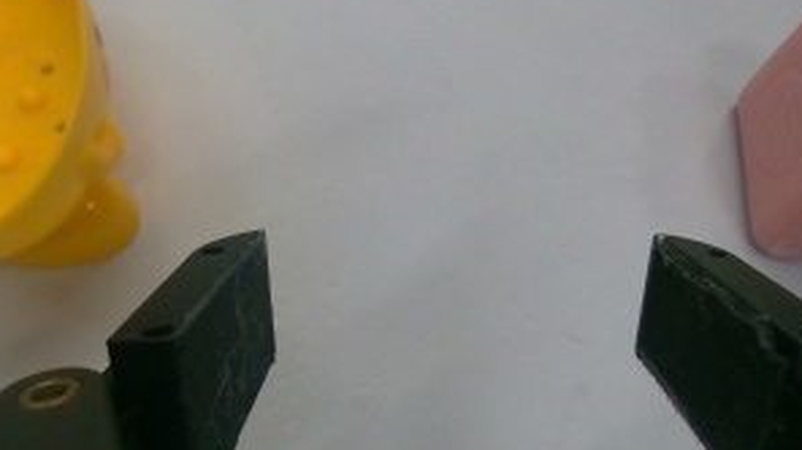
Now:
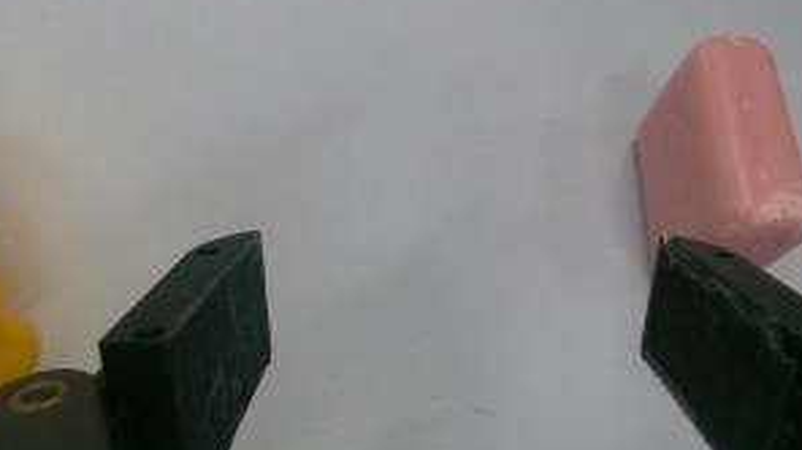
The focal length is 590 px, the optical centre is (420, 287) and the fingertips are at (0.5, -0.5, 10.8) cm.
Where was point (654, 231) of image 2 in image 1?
[755, 189]
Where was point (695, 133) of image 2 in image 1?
out of view
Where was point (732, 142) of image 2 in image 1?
out of view
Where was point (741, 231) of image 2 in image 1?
out of view
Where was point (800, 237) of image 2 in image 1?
out of view
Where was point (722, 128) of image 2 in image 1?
out of view
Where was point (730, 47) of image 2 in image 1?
out of view
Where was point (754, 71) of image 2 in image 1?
out of view
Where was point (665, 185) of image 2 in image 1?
[774, 141]
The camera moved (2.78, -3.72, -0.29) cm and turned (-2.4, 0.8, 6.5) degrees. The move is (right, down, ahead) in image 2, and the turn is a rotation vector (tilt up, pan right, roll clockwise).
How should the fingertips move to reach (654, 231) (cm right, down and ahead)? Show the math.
In image 1: (755, 189)
Lens distortion: small
Corrected for the turn = (755, 189) rotated by (2.4, -0.8, -6.5) degrees = (733, 127)
Shift in y = 127 - 231 = -104 px
Pixels from centre = 127 - 287 = -160 px
Depth = (focal length * move down - pixels from centre * move ahead) / shift = (590 * (-3.72) - (-160) * (-0.29)) / (-104) = (-2194.8 - 46.4) / (-104) = -2241.2 / (-104) = 21.5 cm
Right of the camera = (x - centre x) * depth / focal length = (654 - 420) * 21.5 / 590 = 8.5 cm
Down from the camera = (y - centre y) * depth / focal length = (231 - 287) * 21.5 / 590 = -2.0 cm
From the fingertips = (right, down, depth) - fingertips = (8.5, -2.0, 21.5) - (0.5, -0.5, 10.8) = (8.0, -1.5, 10.7) cm
Would the fingertips close on that exact spot? no
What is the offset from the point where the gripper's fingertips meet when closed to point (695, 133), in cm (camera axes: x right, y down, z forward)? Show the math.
In image 1: out of view, so can't triangulate
Depth by eye ~ 18.9 cm
Right of the camera = (x - centre x) * depth / focal length = (695 - 420) * 18.9 / 590 = 8.8 cm
Down from the camera = (y - centre y) * depth / focal length = (133 - 287) * 18.9 / 590 = -4.9 cm
From the fingertips = (right, down, depth) - fingertips = (8.8, -4.9, 18.9) - (0.5, -0.5, 10.8) = (8.3, -4.4, 8.1) cm
Would the fingertips close on that exact spot? no
